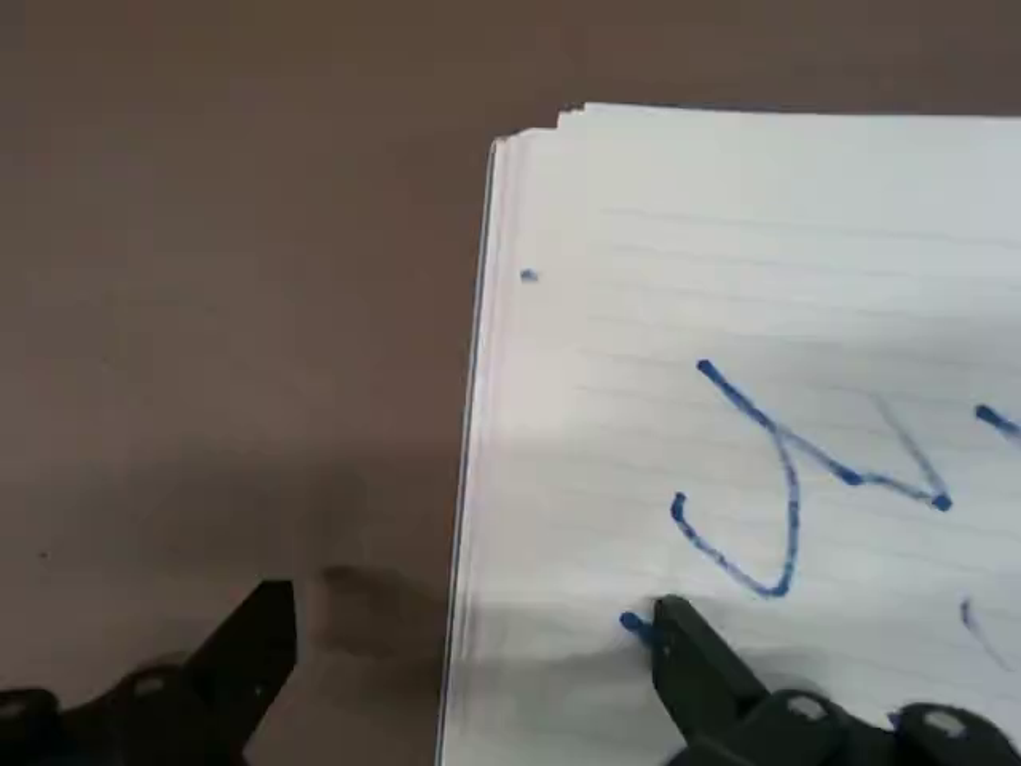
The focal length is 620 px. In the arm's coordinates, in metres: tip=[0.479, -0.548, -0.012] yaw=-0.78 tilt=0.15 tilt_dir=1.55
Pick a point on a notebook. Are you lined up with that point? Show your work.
Notebook: at (745, 391)
Going straight down, the gripper lands at: (480, 592)
Offset right in the image ≈ 0.061 m
Offset up in the image ≈ 0.051 m
Image right, in the arm's axes = (cos(yaw), sin(yaw)) = (cos(-0.78), sin(-0.78)) = (0.711, -0.703)
Image up, in the arm's axes = (-sin(yaw), cos(yaw)) = (0.703, 0.711)
Move = offset right × image right + offset up × image up = 0.061 × (0.711, -0.703) + 0.051 × (0.703, 0.711) = (0.079, -0.007) m
New position = tip + move = (0.479, -0.548) + (0.079, -0.007) = (0.558, -0.555) m
Length of the move = √(0.079² + (-0.007)²) = 0.079 m
Lined up (within 0.02 m)? 0.079 ≥ 0.02, so no
